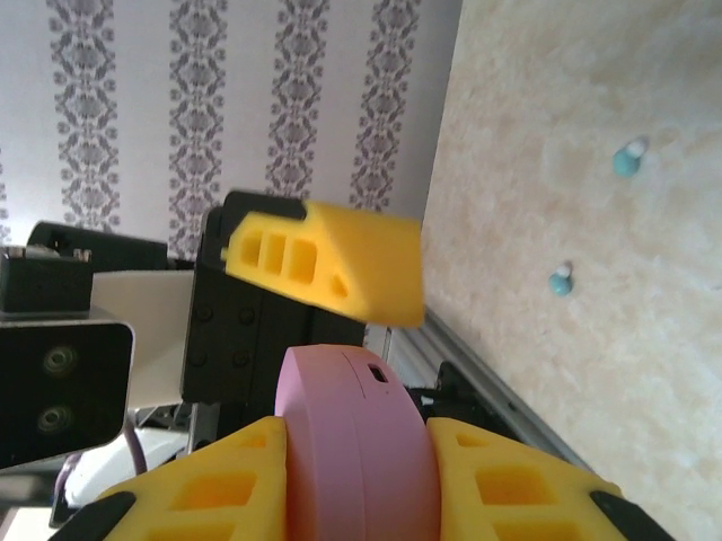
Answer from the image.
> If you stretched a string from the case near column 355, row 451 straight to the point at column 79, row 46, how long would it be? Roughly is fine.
67 cm
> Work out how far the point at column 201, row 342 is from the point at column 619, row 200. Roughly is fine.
33 cm
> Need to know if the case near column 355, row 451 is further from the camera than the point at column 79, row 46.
No
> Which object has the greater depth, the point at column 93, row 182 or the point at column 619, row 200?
The point at column 93, row 182
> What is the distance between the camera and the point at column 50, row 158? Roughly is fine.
58 cm
